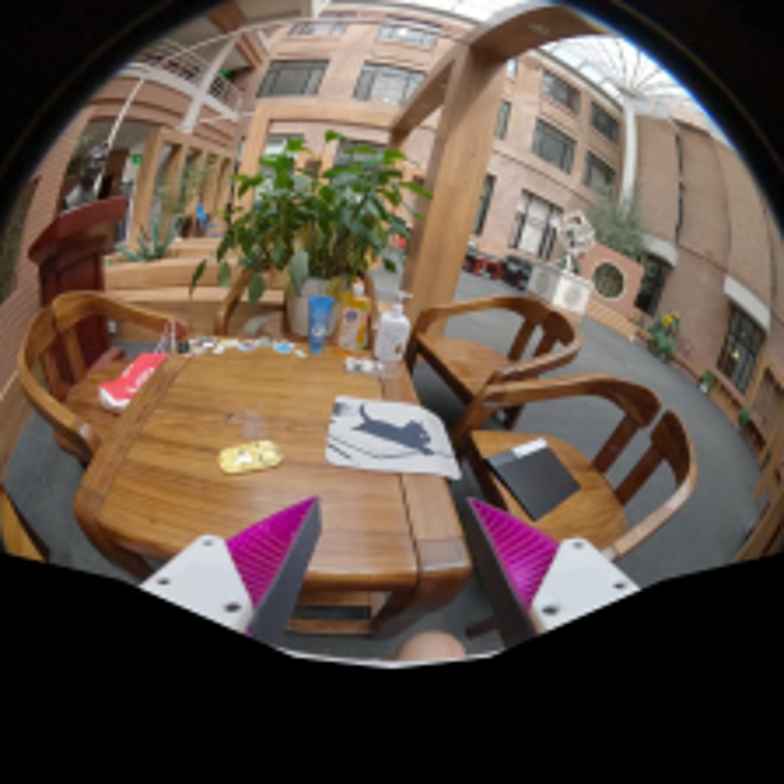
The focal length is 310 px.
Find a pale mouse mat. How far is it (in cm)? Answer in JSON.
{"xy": [386, 439], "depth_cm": 59.1}
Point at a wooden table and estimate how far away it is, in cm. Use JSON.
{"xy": [211, 491], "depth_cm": 39.5}
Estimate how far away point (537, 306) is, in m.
1.453
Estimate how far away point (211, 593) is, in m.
0.064
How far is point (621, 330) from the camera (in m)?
5.989
